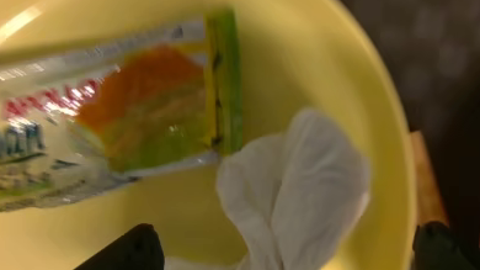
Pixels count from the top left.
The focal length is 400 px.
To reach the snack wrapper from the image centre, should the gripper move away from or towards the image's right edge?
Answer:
Away from
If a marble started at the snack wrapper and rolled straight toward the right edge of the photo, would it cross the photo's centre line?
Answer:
Yes
